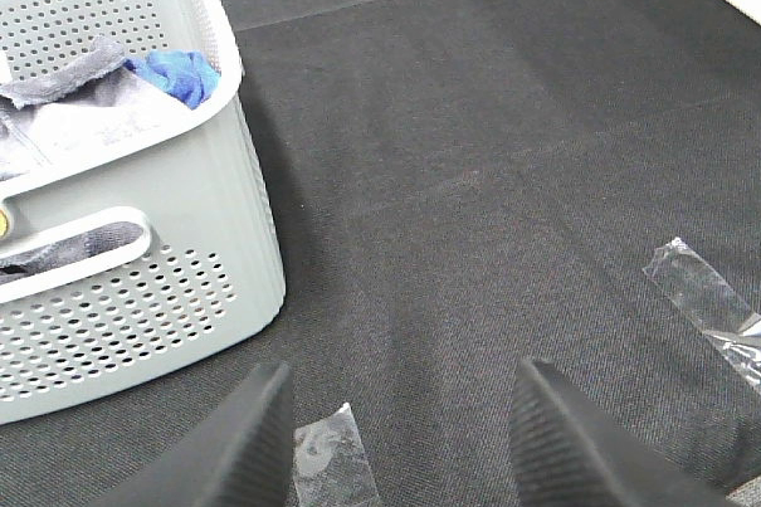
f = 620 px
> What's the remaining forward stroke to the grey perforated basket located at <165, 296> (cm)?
Approx. 23.4 cm.
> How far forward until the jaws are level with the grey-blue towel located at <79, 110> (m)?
About 0.371 m, forward only.
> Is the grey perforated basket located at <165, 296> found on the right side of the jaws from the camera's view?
no
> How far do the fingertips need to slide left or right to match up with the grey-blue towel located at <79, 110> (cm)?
Probably 23.2 cm to the left.
